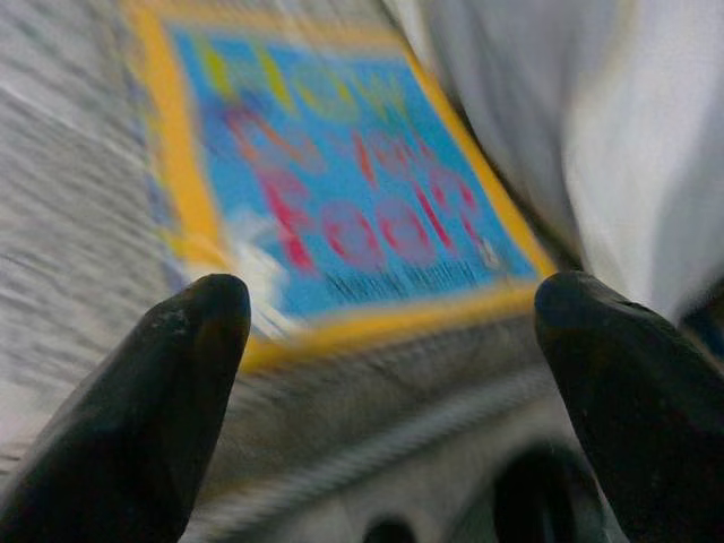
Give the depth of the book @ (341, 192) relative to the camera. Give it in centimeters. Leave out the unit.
19.1
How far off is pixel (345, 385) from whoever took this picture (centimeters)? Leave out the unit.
15.7
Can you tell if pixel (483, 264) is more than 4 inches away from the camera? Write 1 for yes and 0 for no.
1
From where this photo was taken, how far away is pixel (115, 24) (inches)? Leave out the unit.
7.9
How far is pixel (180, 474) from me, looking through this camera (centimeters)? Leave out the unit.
6.8
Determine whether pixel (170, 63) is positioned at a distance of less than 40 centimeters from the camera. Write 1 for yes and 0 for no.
1
